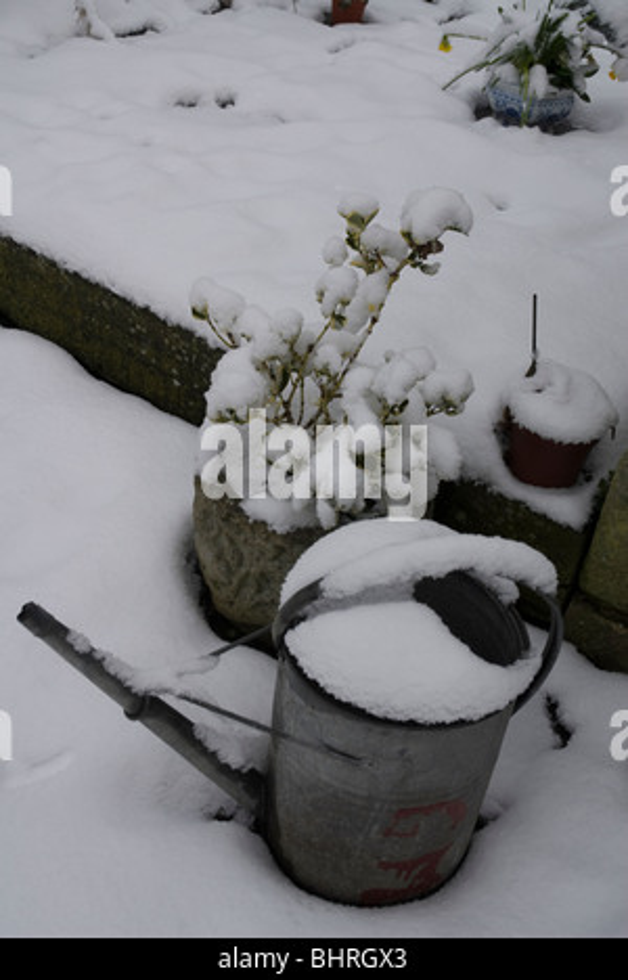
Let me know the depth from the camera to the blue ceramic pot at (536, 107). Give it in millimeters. Approximately 2247 millimeters
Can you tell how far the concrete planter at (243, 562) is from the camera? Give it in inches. Approximately 57 inches
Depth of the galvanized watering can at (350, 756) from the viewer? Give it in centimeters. Approximately 113 centimeters
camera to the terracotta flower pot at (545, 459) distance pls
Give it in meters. Approximately 1.45 meters
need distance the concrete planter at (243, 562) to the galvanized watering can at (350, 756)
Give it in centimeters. Approximately 38 centimeters
